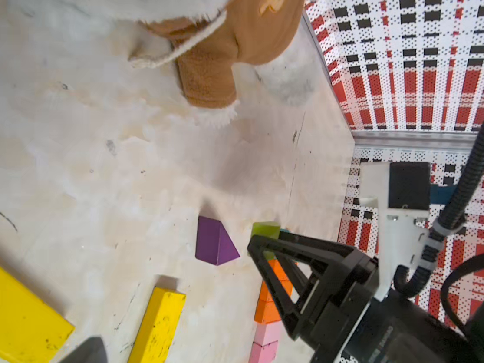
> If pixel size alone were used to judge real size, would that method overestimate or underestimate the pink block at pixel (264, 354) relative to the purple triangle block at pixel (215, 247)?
underestimate
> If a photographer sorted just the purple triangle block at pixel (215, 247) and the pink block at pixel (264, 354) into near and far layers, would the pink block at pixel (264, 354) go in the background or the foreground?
the background
